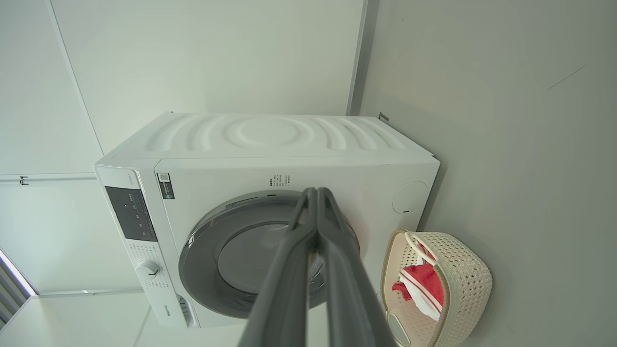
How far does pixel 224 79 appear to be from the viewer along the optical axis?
81.2 centimetres

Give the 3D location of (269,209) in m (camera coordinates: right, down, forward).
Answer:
(-0.064, 0.068, 0.421)

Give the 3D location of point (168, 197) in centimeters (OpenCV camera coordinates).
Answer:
(-24.0, 4.5, 41.4)

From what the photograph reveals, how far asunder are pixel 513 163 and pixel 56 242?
1.584 metres

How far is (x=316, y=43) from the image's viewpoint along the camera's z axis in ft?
2.609

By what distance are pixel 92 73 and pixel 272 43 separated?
586 millimetres

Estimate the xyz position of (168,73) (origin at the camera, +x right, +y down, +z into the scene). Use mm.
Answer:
(-452, -323, 774)

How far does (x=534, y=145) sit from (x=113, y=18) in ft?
3.476

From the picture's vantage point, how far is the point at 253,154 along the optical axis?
44.3 cm

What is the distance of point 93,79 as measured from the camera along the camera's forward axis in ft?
2.454

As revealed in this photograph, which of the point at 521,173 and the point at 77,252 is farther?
the point at 77,252

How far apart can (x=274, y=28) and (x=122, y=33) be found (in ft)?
1.532

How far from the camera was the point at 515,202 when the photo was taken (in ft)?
1.078

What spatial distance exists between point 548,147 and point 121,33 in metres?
1.049

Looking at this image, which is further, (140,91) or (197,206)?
(140,91)

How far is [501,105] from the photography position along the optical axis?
34.3cm

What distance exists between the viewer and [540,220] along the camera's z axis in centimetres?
29.4

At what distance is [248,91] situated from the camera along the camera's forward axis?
837 mm

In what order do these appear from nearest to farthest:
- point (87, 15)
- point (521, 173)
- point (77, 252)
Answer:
point (521, 173), point (87, 15), point (77, 252)

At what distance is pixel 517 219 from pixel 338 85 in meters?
0.694

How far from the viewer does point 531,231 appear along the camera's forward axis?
0.306m

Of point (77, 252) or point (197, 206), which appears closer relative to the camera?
point (197, 206)

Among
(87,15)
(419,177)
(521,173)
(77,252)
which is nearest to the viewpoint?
(521,173)
